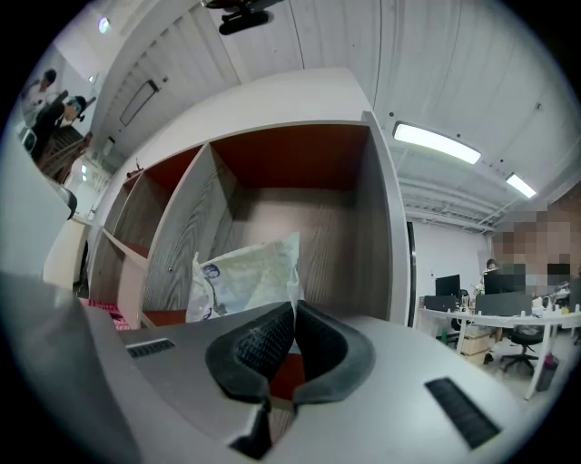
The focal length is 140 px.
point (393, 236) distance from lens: 3 inches
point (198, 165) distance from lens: 7 inches
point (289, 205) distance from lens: 11 inches
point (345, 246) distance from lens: 9 inches
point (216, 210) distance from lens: 9 inches
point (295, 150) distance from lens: 8 inches
